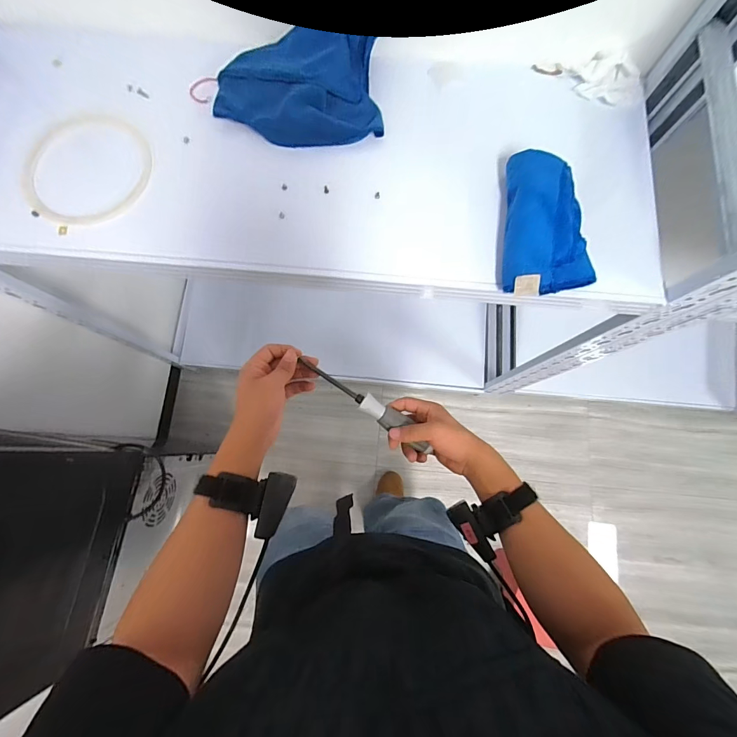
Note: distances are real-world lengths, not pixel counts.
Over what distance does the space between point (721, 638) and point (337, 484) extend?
147.3cm

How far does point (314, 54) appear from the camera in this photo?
53.2cm

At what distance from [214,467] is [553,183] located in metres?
0.552

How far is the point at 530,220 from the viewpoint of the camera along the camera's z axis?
482mm

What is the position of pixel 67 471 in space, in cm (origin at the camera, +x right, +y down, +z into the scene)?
(-41.3, 14.1, 49.6)

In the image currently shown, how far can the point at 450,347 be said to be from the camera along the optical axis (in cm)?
137.9

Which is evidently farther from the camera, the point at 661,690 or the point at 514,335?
the point at 514,335

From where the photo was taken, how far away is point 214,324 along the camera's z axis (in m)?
1.359

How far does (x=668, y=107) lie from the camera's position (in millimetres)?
616

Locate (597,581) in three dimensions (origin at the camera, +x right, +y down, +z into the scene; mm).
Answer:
(230, 214, 364)

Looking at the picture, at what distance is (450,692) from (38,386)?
38.42 inches

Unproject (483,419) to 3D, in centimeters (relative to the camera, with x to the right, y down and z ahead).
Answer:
(42.0, 18.5, 132.5)

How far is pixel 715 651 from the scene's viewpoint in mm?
1278

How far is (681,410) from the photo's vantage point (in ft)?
4.459

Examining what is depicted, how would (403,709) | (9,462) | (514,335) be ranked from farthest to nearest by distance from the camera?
(514,335)
(9,462)
(403,709)

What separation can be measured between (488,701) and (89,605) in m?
0.615

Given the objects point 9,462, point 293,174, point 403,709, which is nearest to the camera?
point 403,709

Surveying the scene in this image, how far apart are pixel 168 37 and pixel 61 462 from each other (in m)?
0.766

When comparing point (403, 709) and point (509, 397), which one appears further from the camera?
point (509, 397)

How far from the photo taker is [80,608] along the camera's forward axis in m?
0.537

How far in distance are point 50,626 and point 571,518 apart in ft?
4.618

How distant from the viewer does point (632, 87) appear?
57.8 centimetres

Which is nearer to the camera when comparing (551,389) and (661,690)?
(661,690)
